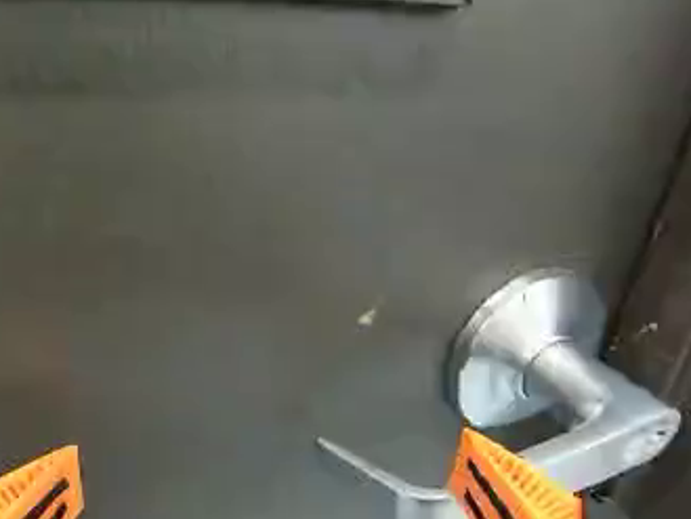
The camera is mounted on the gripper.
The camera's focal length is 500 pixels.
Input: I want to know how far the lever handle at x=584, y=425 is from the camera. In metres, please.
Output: 0.212 metres.
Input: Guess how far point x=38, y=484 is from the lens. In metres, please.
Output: 0.132 metres.
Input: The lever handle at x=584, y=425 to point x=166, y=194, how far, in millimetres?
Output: 186 millimetres.
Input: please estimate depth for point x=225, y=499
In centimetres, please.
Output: 22.0 centimetres.
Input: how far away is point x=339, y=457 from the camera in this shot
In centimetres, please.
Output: 22.8 centimetres.
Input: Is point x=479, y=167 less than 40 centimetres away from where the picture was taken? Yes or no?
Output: Yes.
